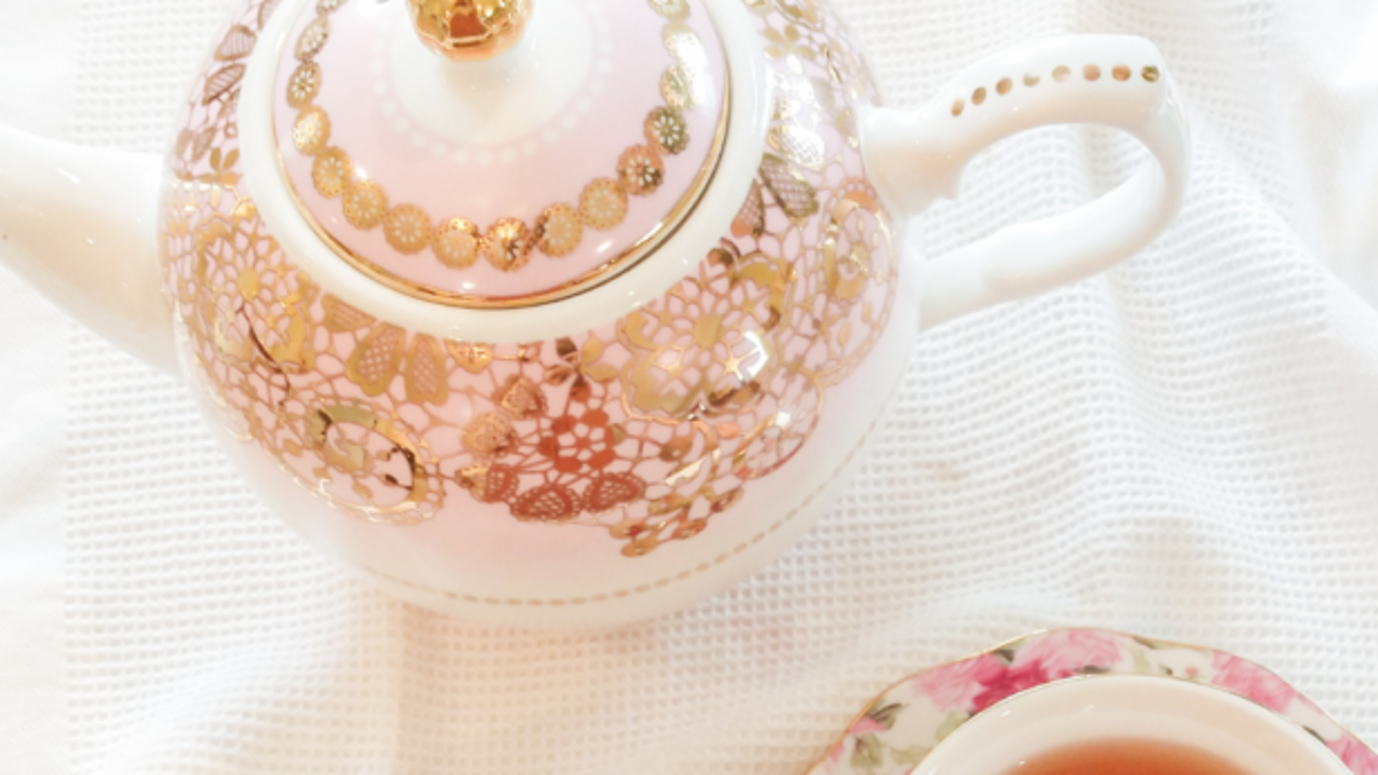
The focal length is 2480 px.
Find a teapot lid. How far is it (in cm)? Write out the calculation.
Location: (498, 97)
Edges: (274, 144), (727, 59)
Size in the image = √((727 − 274)² + (144 − 59)²) = 461 px
Physical size ≈ 7.3 cm
Depth = focal length × physical size ÷ size in the image = 2480 × 7.3 ÷ 461 = 39.3 cm
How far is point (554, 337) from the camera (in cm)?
39.7
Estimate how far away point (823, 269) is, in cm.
41.7
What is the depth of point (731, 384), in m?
0.411
